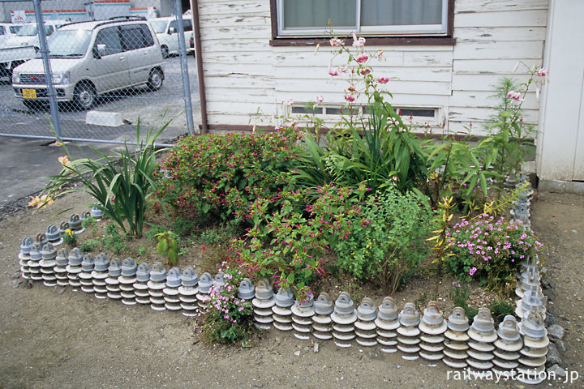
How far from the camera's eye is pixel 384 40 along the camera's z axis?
604 cm

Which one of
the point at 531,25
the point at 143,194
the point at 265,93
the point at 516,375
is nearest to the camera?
the point at 516,375

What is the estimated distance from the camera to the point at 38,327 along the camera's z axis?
3646 mm

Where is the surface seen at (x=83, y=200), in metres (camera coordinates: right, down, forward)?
(-2.41, 0.07, 6.00)

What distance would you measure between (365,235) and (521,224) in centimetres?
126

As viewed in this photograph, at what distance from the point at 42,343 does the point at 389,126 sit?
3.08 m

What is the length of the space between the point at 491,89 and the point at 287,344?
13.2 ft

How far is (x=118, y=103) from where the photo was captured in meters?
11.1

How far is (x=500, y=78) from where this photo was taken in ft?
19.0

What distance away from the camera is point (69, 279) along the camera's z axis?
4.07 metres

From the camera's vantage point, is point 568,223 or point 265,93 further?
point 265,93

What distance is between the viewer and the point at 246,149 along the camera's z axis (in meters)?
4.25

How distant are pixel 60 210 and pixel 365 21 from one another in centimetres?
412

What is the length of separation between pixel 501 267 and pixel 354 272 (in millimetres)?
1013

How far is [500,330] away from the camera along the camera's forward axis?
291cm

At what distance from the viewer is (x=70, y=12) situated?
24688 millimetres

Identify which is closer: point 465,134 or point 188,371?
point 188,371

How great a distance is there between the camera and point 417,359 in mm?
3105

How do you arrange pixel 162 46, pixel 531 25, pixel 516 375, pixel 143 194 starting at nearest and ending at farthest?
pixel 516 375 < pixel 143 194 < pixel 531 25 < pixel 162 46

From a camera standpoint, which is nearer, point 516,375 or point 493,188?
point 516,375

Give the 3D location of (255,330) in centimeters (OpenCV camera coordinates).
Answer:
(-24, 90, 341)

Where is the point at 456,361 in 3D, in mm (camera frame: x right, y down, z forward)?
(956, 970, 3014)

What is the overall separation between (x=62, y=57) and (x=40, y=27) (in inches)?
124
